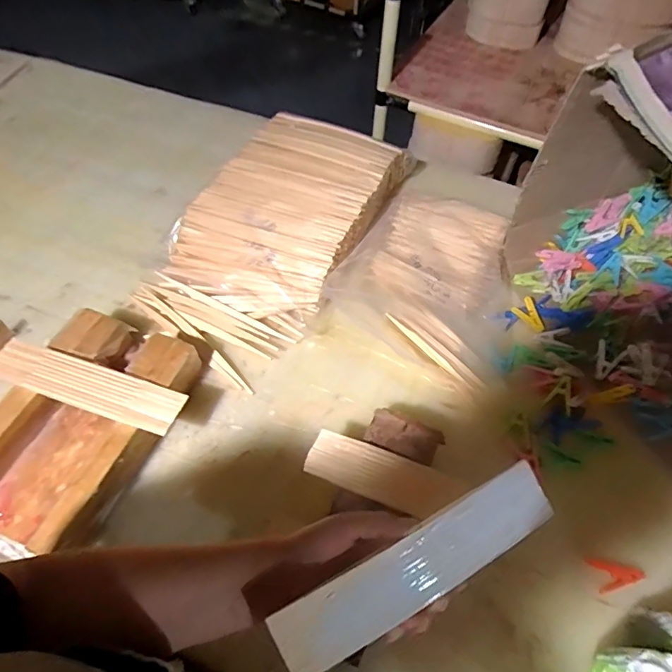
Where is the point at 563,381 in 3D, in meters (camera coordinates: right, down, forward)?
(0.302, 0.060, 0.632)

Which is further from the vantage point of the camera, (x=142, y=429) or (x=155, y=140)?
(x=155, y=140)

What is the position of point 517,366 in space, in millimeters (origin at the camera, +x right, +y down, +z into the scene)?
(249, 42, 655)

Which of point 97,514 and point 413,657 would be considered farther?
point 97,514

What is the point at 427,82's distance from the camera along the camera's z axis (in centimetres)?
98.6

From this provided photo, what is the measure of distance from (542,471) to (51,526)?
550 mm

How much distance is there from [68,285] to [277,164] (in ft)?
1.254

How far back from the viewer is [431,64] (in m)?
1.009

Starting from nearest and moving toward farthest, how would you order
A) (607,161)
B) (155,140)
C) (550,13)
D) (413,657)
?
1. (413,657)
2. (607,161)
3. (155,140)
4. (550,13)

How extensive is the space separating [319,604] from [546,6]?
4.082ft

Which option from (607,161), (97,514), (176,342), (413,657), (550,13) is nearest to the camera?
(413,657)

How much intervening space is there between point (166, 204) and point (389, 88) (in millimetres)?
508

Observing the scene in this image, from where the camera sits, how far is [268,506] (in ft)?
1.860

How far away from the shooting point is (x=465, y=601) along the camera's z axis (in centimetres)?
50.3

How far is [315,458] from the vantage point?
0.521 metres

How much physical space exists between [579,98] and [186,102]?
79.3 cm

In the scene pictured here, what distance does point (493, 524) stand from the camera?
0.381 m

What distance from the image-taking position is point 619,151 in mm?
672

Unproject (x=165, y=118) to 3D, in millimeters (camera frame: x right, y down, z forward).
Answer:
(-351, -449, 981)

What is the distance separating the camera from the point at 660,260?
0.716 meters

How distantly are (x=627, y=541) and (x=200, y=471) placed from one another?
503 millimetres

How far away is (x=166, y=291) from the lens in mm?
704

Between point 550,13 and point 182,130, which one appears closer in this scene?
point 182,130
